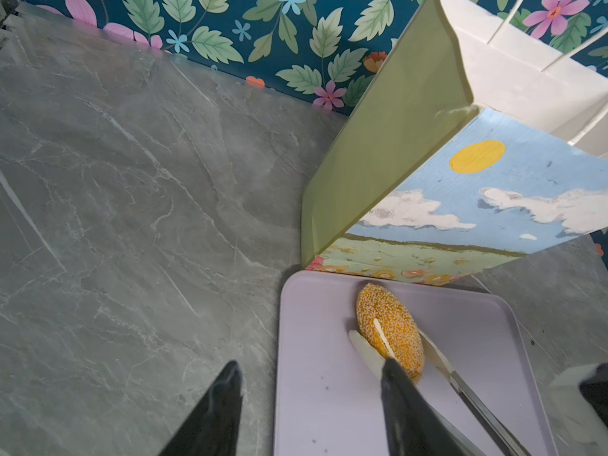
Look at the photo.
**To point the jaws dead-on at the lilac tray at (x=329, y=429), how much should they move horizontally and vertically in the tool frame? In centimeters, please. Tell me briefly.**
1.8 centimeters right and 23.0 centimeters down, roughly.

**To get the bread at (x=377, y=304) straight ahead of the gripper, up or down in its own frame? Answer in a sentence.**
Shift down.

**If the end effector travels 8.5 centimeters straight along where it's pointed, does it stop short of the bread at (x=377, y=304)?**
yep

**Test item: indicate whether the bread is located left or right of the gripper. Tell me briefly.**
Looks like right.

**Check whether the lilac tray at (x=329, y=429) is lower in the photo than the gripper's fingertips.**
Yep.

